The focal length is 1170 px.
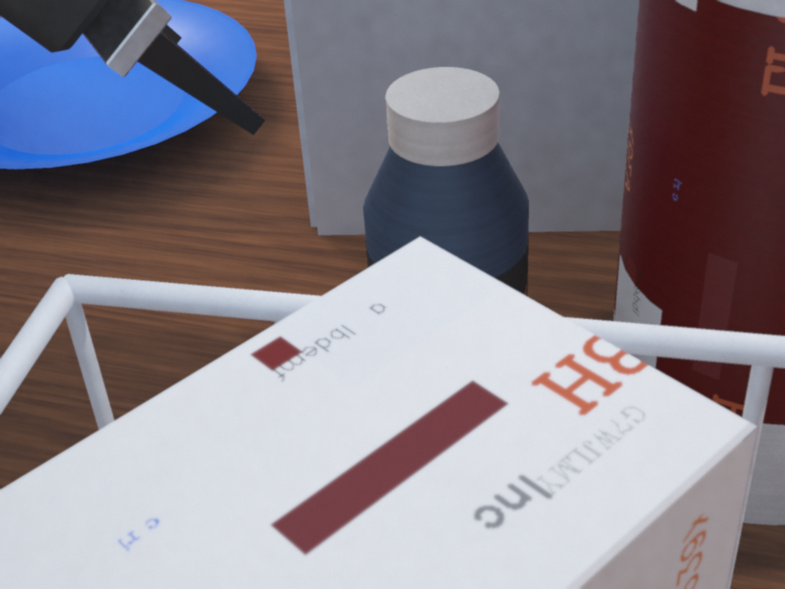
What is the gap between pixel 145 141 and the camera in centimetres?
49.1

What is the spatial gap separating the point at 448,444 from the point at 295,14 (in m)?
0.276

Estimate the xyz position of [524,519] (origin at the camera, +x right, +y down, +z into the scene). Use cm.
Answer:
(1.6, 2.8, 14.5)

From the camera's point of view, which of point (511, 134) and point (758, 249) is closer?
point (758, 249)

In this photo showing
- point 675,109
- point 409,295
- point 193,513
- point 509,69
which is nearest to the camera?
point 193,513

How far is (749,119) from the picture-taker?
0.858ft

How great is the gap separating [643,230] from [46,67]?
374 mm

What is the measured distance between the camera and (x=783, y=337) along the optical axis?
214 millimetres

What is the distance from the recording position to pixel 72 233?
47.1cm

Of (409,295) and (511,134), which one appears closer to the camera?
(409,295)

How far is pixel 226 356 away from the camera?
173 mm

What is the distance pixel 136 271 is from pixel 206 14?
188mm

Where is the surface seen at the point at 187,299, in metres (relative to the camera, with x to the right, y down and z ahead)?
(-0.041, 0.001, 0.234)

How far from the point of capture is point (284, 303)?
23.0 centimetres

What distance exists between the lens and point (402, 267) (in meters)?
0.187

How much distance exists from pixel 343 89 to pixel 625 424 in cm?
28.2

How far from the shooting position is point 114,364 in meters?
0.406

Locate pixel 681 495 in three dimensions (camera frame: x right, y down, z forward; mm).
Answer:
(37, 25, 148)

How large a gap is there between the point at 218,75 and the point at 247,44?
22mm

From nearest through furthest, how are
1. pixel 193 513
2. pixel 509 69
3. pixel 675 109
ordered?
1. pixel 193 513
2. pixel 675 109
3. pixel 509 69

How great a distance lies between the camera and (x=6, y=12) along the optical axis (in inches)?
11.55

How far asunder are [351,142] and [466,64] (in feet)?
0.175

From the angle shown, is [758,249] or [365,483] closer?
[365,483]
